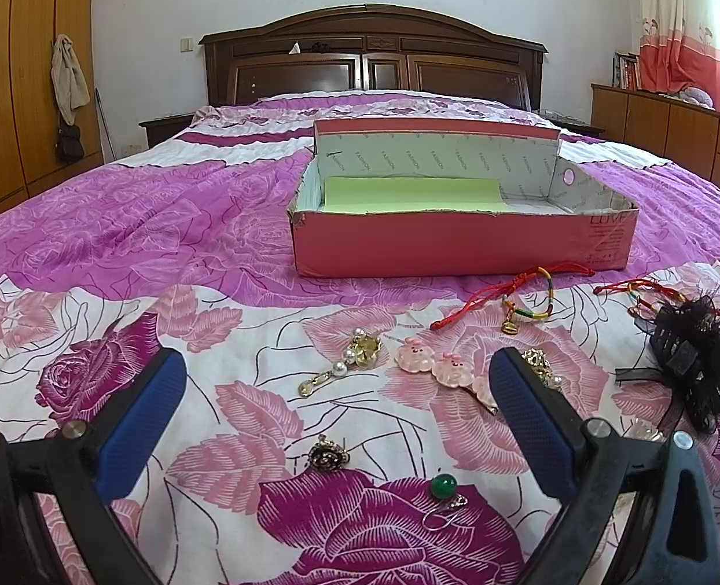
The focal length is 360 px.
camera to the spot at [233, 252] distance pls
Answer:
Approximately 246 millimeters
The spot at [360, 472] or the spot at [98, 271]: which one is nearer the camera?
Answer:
The spot at [360, 472]
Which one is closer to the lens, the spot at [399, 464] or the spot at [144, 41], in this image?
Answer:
The spot at [399, 464]
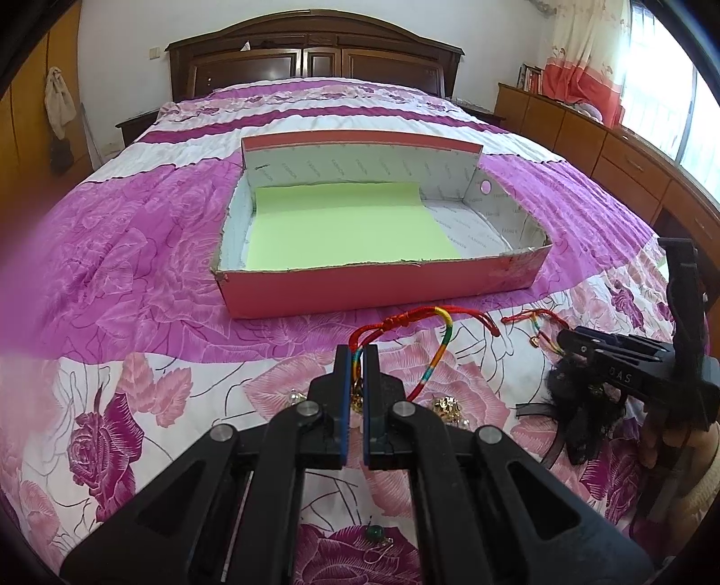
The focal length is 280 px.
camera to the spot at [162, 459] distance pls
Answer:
Approximately 106 millimeters
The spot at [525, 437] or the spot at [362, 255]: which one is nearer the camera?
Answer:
The spot at [525, 437]
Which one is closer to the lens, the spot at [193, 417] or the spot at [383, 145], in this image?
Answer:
The spot at [193, 417]
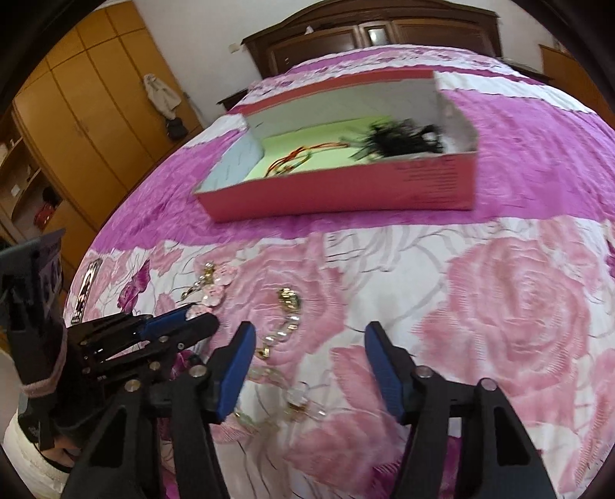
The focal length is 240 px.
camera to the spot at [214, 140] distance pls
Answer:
Approximately 547 millimeters
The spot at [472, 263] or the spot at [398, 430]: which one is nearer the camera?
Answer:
The spot at [398, 430]
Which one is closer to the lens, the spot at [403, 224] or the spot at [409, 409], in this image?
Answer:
The spot at [409, 409]
